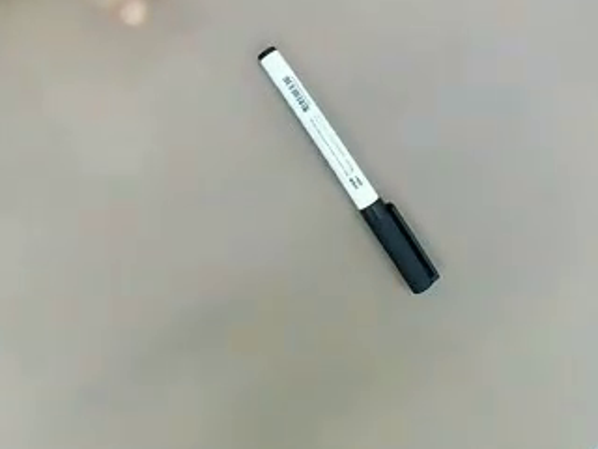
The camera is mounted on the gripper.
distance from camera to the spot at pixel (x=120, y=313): 33.9 centimetres
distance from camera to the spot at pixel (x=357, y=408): 34.4 centimetres
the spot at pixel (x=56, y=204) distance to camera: 33.1 centimetres
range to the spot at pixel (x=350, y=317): 33.7 centimetres
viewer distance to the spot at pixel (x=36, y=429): 35.1 centimetres
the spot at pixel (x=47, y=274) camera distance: 33.7 centimetres
